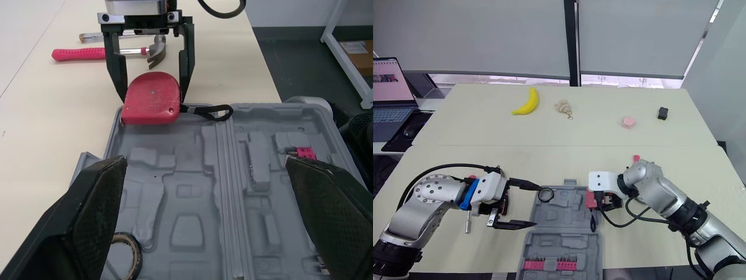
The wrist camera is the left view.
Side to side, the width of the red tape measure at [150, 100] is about 5.6 centimetres.
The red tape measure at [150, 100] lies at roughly 22.8 centimetres from the camera.
